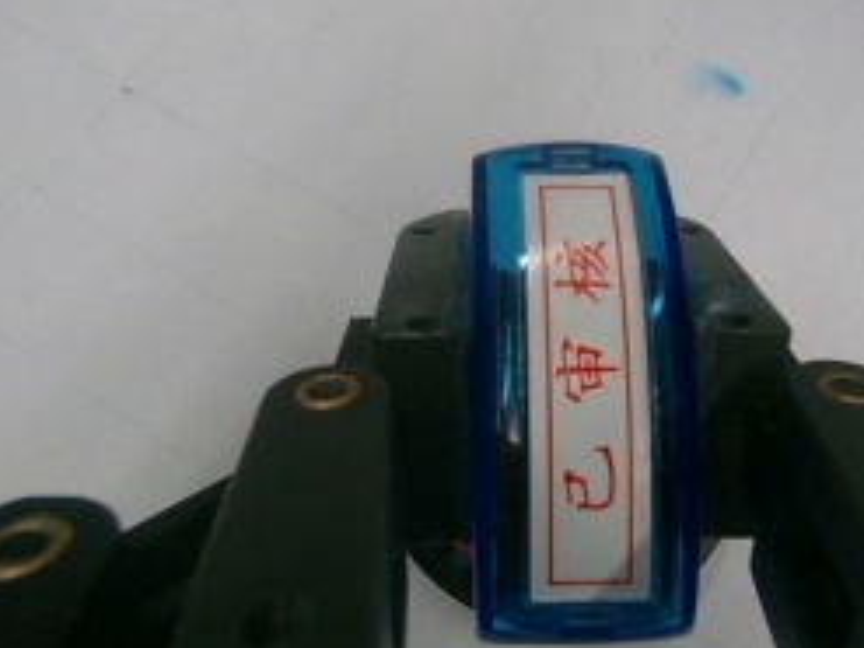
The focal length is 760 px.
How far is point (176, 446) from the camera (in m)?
0.152
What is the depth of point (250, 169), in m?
0.169
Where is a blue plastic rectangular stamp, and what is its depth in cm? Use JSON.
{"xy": [585, 355], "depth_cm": 8.8}
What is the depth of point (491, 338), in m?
0.089
